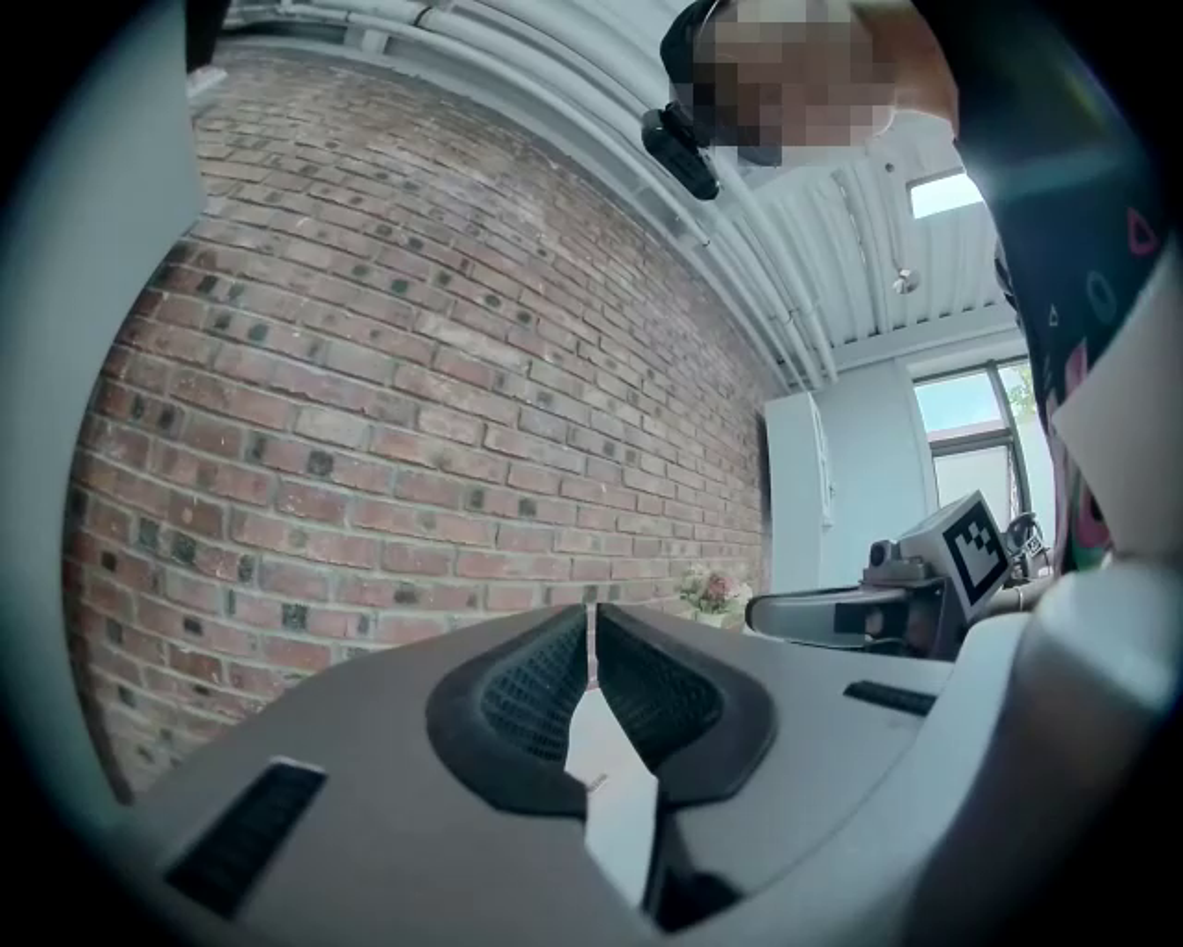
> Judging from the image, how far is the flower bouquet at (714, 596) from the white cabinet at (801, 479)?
~1120 millimetres.
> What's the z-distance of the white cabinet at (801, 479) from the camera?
~1306 millimetres.
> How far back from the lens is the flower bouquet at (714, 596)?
~614 millimetres.
